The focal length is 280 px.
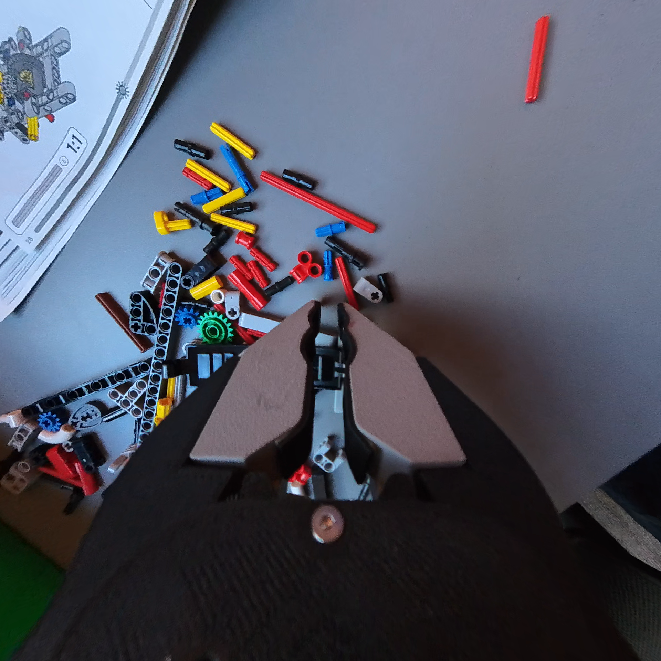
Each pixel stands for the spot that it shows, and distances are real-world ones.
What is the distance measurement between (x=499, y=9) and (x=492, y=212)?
3.36 inches

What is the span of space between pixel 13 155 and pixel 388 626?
236 mm

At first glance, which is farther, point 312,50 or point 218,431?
point 312,50

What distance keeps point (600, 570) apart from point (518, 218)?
0.881ft

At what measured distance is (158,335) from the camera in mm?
153

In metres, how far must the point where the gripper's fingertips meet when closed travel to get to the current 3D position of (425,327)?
0.056

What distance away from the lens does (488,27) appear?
12.6cm

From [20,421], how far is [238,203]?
0.617ft

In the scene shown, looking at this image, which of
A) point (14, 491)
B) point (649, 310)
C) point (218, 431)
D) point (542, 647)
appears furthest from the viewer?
point (14, 491)

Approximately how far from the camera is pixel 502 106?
0.434 ft

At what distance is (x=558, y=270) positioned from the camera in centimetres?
14.8

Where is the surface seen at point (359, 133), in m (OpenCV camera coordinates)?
(0.014, -0.098, 0.138)

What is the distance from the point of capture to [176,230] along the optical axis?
14.5 cm

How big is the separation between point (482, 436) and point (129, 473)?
83 mm

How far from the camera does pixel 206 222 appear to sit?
0.142 m

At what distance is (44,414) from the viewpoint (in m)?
0.168

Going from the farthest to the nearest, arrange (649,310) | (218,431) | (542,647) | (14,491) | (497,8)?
(14,491) → (649,310) → (497,8) → (218,431) → (542,647)

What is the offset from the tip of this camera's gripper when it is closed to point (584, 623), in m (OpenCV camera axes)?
(0.038, 0.059, -0.111)

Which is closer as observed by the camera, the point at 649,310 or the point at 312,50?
the point at 312,50

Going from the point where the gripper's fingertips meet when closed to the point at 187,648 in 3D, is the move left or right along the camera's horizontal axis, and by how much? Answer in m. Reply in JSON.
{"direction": "left", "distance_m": 0.019}

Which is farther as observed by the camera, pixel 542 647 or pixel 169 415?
pixel 169 415

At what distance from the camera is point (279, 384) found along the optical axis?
0.277ft

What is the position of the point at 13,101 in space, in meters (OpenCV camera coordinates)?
(-0.153, -0.111, 0.134)

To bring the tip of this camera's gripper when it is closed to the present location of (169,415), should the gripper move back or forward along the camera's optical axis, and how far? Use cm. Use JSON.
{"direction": "back", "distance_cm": 7.8}

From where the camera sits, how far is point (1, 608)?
0.168 meters

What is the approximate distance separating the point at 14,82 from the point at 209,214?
10.5 cm

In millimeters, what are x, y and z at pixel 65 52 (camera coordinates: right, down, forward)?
(-120, -126, 125)
